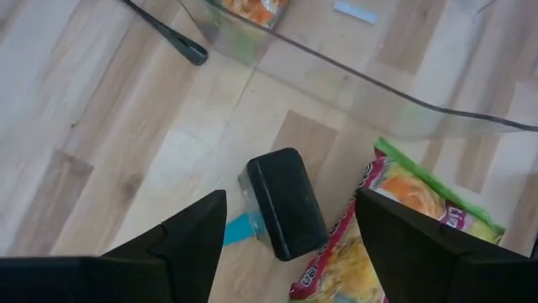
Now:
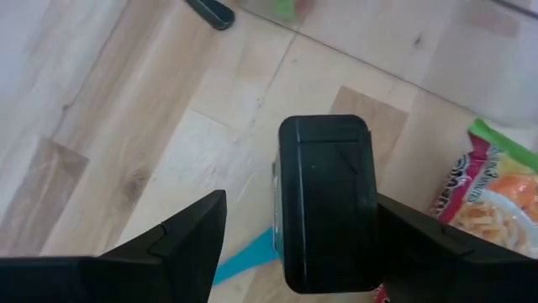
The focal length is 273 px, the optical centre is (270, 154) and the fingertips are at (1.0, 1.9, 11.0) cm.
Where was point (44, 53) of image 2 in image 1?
[52, 82]
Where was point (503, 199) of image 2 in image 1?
[389, 195]
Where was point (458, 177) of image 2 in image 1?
[364, 178]
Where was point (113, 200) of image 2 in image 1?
[114, 198]
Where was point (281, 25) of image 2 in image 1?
[243, 63]
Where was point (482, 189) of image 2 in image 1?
[377, 188]
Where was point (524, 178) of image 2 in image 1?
[404, 180]
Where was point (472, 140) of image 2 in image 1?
[375, 153]
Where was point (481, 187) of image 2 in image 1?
[376, 186]
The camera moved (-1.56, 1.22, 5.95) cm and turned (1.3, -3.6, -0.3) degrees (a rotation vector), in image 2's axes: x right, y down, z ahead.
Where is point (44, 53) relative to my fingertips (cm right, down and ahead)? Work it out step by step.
In image 1: (52, 82)
Lens distortion: small
With the camera's turn undone = (52, 82) rotated by (-1.3, 3.6, 0.3) degrees = (80, 91)
Disparity in y = 91 - 53 = 38 px
Pixels from centre = 91 - 154 = -63 px
Depth = (focal length × move down - pixels from centre × move ahead) / disparity = (273 × 1.22 - (-63) × 5.95) / 38 = (333.06 - (-374.85)) / 38 = 707.91 / 38 = 18.6 cm
Right of the camera ≈ -15.6 cm
Down from the camera ≈ -6.9 cm
Offset = (right, down, depth) - fingertips = (-15.6, -6.9, 18.6) - (1.0, 1.9, 11.0) = (-16.6, -8.8, 7.6) cm
If I closed now, would that point be between the fingertips? no
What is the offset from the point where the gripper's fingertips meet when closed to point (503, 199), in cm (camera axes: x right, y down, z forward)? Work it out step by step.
In image 1: (389, 195)
Lens distortion: small
With the camera's turn undone = (389, 195) rotated by (-1.3, 3.6, 0.3) degrees = (410, 203)
Disparity in x = 410 - 503 = -93 px
Pixels from centre = 410 - 270 = 140 px
Depth = (focal length × move right - pixels from centre × move ahead) / disparity = (273 × (-1.56) - 140 × 5.95) / (-93) = (-425.88 - 833) / (-93) = -1258.88 / (-93) = 13.5 cm
Right of the camera ≈ 11.7 cm
Down from the camera ≈ 2.3 cm
Offset = (right, down, depth) - fingertips = (11.7, 2.3, 13.5) - (1.0, 1.9, 11.0) = (10.7, 0.4, 2.5) cm
If I closed now, would that point be between the fingertips? no
